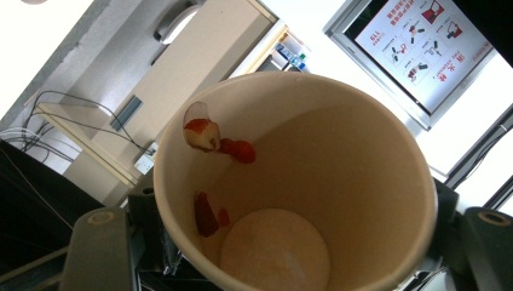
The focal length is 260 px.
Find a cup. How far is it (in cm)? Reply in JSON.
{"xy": [339, 158], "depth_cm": 10.8}
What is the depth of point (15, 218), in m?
1.10
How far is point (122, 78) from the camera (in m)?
1.90
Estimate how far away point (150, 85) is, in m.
1.41
